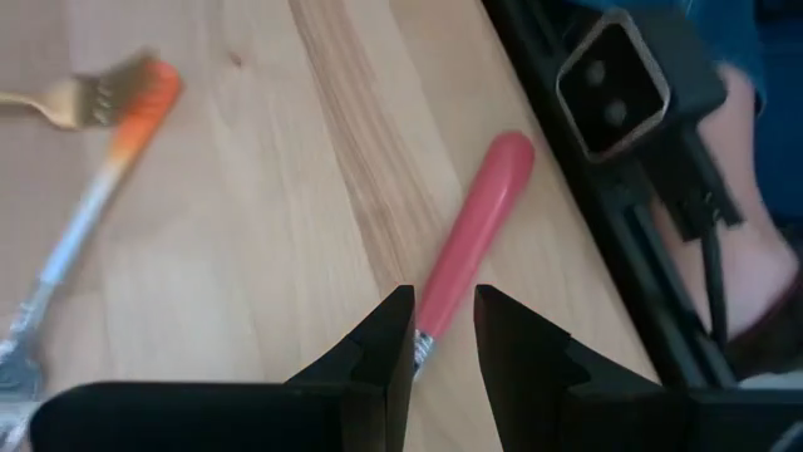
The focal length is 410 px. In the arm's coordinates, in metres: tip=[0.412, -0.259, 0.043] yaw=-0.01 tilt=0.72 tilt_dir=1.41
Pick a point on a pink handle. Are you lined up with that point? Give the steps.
Pink handle: pixel (499, 181)
Spot straight below the gripper: (415, 324)
Error right in the picture ≈ 0.034 m
Error up in the picture ≈ 0.058 m
Picture right, in the arm's axes = (cos(yaw), sin(yaw)) = (cos(-0.01), sin(-0.01)) = (1.000, -0.010)
Picture up, in the arm's axes = (-sin(yaw), cos(yaw)) = (0.010, 1.000)
Move = error right · picture right + error up · picture up = 0.034 · (1.000, -0.010) + 0.058 · (0.010, 1.000) = (0.035, 0.058) m
Goal = tip + move = (0.412, -0.259) + (0.035, 0.058) = (0.447, -0.201) m
Distance to move = √(0.035² + 0.058²) = 0.068 m
Lined up (within 0.02 m)? 0.068 ≥ 0.02, so no
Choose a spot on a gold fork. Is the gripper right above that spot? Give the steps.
Gold fork: pixel (84, 101)
Spot straight below the gripper: (415, 324)
Error right in the picture ≈ -0.136 m
Error up in the picture ≈ 0.086 m
Picture right, in the arm's axes = (cos(yaw), sin(yaw)) = (cos(-0.01), sin(-0.01)) = (1.000, -0.010)
Picture up, in the arm's axes = (-sin(yaw), cos(yaw)) = (0.010, 1.000)
Move = error right · picture right + error up · picture up = -0.136 · (1.000, -0.010) + 0.086 · (0.010, 1.000) = (-0.135, 0.087) m
Goal = tip + move = (0.412, -0.259) + (-0.135, 0.087) = (0.277, -0.172) m
Distance to move = √((-0.135)² + 0.087²) = 0.161 m
Lined up (within 0.02 m)? 0.161 ≥ 0.02, so no
